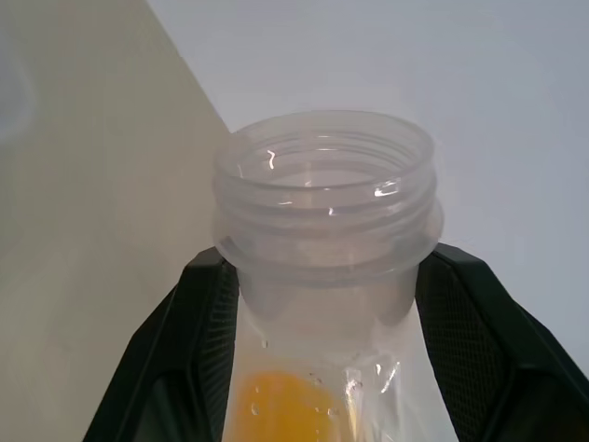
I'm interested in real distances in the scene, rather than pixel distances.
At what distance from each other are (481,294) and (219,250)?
0.166ft

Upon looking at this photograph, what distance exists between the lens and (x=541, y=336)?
6.0 centimetres

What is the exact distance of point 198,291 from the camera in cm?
6.8

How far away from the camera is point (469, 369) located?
0.216ft

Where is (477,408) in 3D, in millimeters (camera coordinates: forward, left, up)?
(64, -32, -33)

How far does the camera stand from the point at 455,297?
7.1 centimetres

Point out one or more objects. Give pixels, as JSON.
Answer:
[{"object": "orange liquid", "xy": [279, 409]}]

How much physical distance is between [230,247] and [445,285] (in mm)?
45

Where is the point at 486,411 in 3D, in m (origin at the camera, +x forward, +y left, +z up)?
(0.062, -0.033, -0.032)

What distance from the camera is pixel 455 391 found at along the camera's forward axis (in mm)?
70

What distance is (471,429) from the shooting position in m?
0.066

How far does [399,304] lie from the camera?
3.45 inches

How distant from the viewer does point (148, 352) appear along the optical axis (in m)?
0.061
